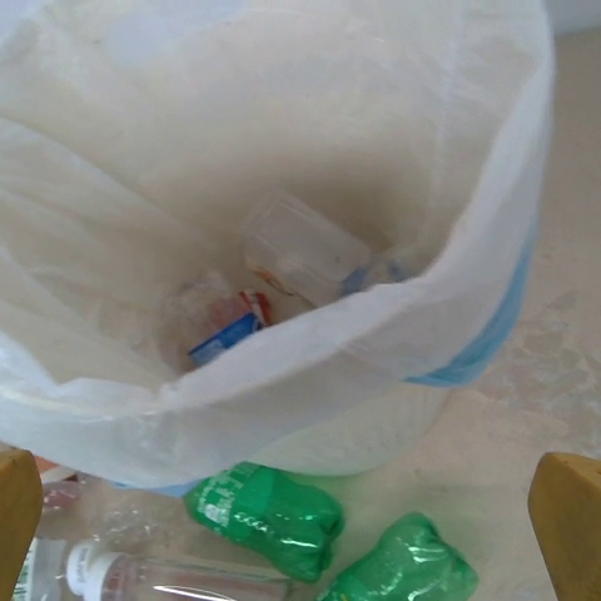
how far from the bottle at (x=288, y=520) are the gripper tips right now
No need to be exact.
=> My estimate: 28 centimetres.
